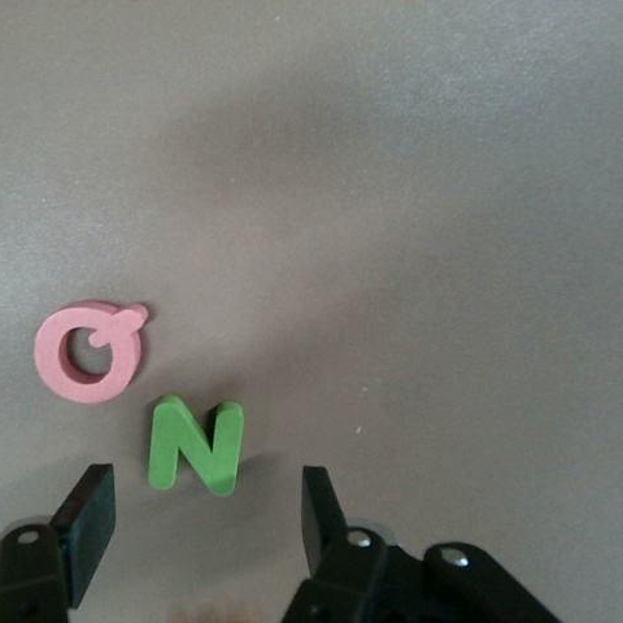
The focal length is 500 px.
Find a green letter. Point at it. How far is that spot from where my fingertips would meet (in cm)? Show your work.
Where the fingertips would meet: pixel (206, 507), depth ≈ 16.4 cm
Green letter: pixel (177, 431), depth ≈ 16.5 cm
Ahead = object depth - fingertip depth = 16.5 - 16.4 = 0.1 cm
Right of the fingertips ≈ -1.0 cm
Down from the fingertips ≈ -2.5 cm
Straight-line distance = √(ahead² + right² + down²) = √(0.1² + (-1.0)² + (-2.5)²) = 2.7 cm
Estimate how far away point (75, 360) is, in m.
0.167
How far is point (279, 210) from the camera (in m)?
0.157
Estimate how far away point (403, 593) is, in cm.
10.3
